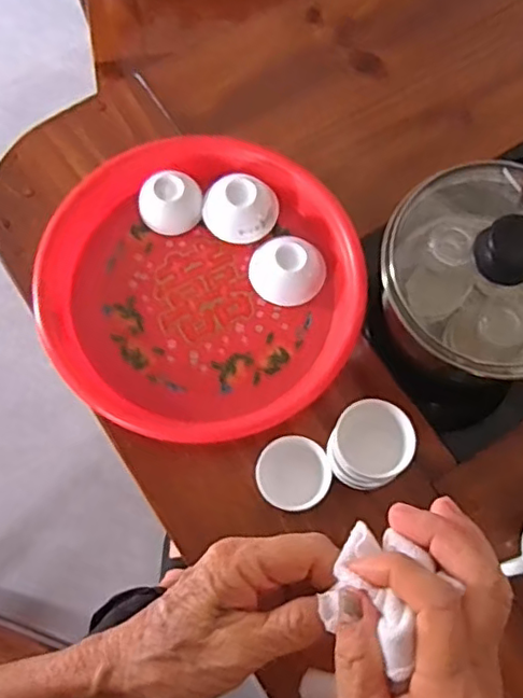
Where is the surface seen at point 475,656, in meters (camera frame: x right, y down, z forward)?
(0.085, 0.122, 0.252)

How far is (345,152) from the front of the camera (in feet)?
2.005

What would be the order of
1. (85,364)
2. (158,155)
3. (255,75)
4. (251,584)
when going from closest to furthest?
(251,584) → (85,364) → (158,155) → (255,75)

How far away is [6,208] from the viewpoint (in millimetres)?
583

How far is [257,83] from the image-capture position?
64.0 cm

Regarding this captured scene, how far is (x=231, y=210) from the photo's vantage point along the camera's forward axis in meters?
0.542

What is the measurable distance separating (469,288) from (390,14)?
31.1 centimetres

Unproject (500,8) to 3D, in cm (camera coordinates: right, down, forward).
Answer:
(22.9, -32.3, 65.7)

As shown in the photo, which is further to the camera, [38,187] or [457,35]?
[457,35]

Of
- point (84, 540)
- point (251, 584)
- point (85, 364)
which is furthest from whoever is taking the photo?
point (84, 540)

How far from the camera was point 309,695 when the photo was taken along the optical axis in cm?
28.2

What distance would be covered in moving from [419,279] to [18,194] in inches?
13.79

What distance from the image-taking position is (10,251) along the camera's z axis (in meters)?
0.571

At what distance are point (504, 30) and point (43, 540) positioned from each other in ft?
3.395

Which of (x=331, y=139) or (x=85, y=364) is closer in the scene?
(x=85, y=364)

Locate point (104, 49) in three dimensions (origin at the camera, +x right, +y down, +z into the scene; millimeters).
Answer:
(-241, -458, 1057)

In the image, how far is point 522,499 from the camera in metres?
0.497

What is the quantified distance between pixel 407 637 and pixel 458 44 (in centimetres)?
57.8

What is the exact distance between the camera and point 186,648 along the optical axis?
269 mm

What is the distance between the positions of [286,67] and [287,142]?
0.083 metres

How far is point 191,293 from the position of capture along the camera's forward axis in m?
0.550

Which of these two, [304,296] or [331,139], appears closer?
[304,296]

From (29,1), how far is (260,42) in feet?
3.808
